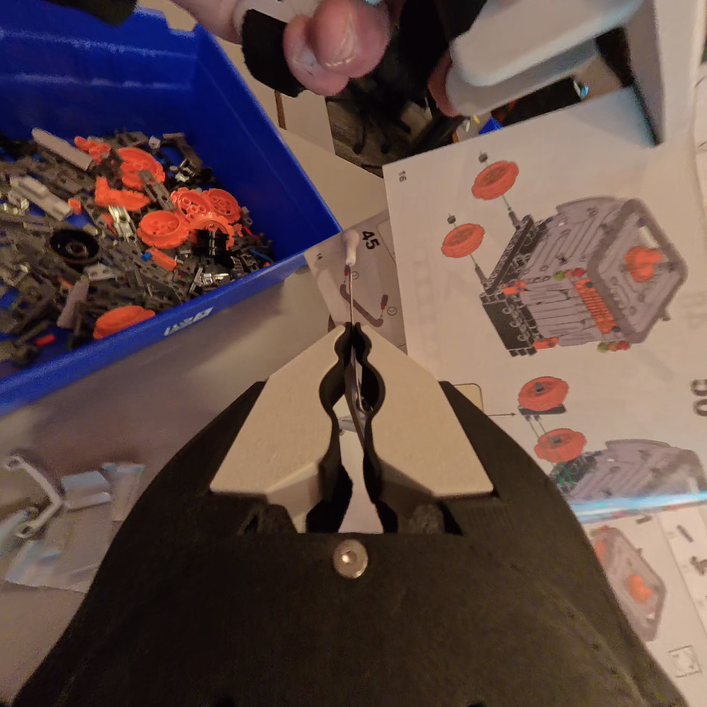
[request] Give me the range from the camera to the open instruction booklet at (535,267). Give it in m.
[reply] The camera is 0.116 metres from the open instruction booklet at (535,267).
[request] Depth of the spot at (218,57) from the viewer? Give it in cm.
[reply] It's about 25.7 centimetres away.
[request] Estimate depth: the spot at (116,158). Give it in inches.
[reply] The depth is 9.7 inches.
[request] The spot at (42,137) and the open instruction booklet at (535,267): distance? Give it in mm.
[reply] I'd say 363 millimetres.
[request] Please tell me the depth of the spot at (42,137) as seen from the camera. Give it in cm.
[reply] That's 23.3 centimetres.
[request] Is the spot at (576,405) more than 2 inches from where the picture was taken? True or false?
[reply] True.
